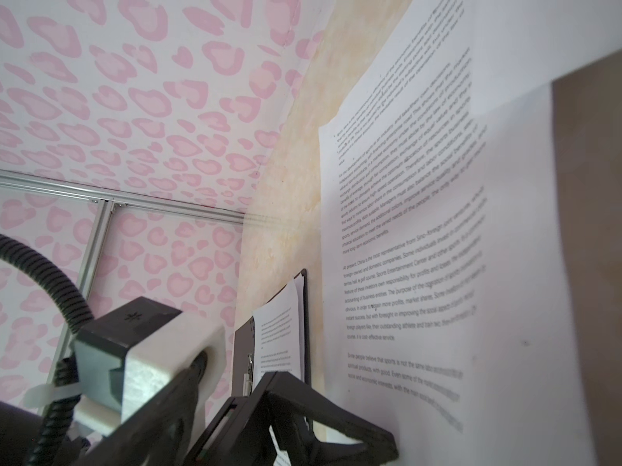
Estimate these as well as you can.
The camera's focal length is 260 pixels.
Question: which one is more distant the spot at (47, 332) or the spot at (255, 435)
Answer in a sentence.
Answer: The spot at (47, 332) lies farther out.

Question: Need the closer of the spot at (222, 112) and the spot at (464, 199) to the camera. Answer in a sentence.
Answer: It's the spot at (464, 199).

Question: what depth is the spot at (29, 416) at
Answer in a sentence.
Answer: That's 13.2 cm.

